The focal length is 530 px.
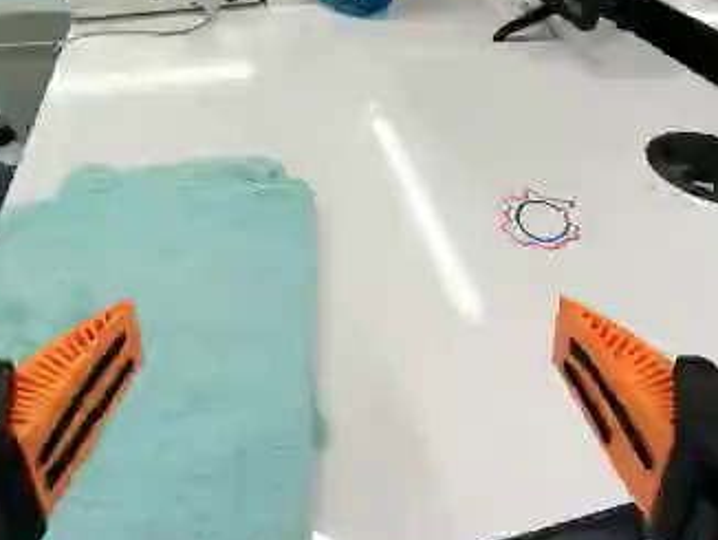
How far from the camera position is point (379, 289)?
0.999 ft

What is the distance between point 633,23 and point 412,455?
61.2 cm

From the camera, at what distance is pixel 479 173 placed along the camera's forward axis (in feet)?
1.250

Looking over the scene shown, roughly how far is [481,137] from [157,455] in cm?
31.7

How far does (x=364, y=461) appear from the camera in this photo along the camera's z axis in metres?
0.241

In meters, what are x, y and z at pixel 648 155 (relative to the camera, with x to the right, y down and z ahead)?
(0.219, -0.087, 0.400)

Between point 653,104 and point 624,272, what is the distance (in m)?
0.220

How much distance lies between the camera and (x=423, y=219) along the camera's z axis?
34.7 centimetres

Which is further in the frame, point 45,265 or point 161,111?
point 161,111

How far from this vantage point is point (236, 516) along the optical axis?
8.20 inches

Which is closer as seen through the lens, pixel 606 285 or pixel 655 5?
pixel 606 285

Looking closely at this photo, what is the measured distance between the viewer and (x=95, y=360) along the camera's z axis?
15.4 cm

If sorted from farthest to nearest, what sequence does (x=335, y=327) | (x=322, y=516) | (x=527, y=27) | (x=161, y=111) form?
(x=527, y=27) → (x=161, y=111) → (x=335, y=327) → (x=322, y=516)

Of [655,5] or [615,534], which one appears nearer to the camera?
[615,534]

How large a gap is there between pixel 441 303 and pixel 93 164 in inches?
10.60

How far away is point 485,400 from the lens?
262mm

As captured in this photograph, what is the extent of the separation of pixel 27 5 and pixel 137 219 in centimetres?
291.4

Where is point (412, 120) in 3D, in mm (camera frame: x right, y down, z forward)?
(45, -125, 428)

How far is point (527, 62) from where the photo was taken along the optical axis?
505 millimetres

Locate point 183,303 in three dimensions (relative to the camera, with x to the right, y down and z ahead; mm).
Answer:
(-94, 17, 284)

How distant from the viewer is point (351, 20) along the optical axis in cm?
56.5

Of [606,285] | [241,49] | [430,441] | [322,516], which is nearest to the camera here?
[322,516]

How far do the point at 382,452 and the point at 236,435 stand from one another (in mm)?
64
